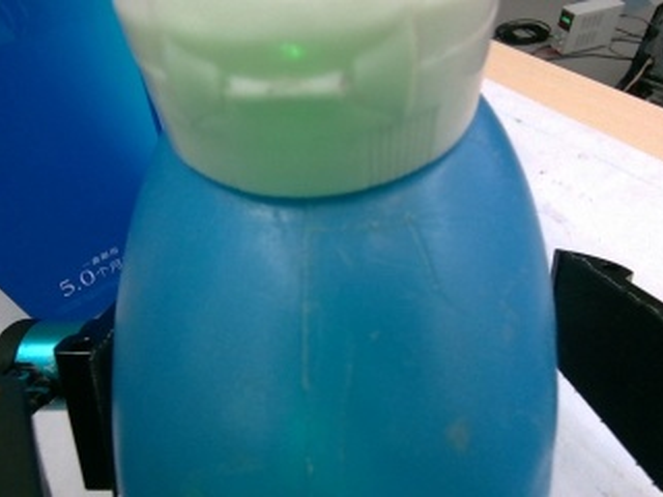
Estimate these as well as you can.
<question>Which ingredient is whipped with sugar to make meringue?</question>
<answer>Egg whites</answer>
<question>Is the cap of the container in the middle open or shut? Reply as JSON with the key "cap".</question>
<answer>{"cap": "shut"}</answer>
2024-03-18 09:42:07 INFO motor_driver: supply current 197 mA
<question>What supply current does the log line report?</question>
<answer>197 mA</answer>
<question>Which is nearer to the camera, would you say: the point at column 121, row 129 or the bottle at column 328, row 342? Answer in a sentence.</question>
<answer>Of the bottle at column 328, row 342 and the point at column 121, row 129, the one nearer the lens is the bottle at column 328, row 342.</answer>
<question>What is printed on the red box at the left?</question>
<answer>The box is blue, not red.</answer>
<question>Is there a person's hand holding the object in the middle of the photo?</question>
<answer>No, there is no hand in view.</answer>
